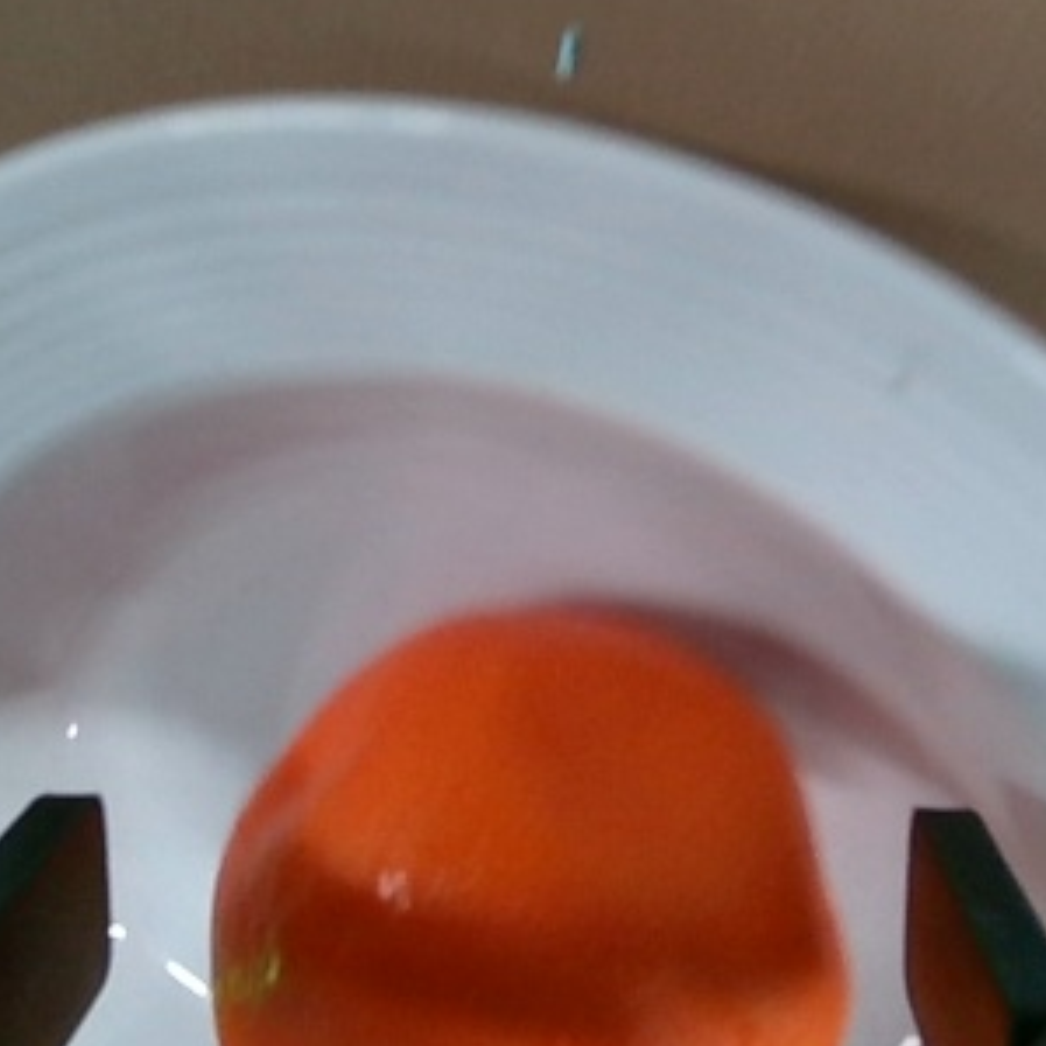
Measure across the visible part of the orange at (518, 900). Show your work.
Physical span ≈ 6.9 cm
Edge pixels: (215, 900), (827, 900)
Apparent span = 827 − 215 = 612 px
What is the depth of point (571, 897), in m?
0.139
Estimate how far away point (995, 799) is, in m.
0.155
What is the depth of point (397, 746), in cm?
15.0
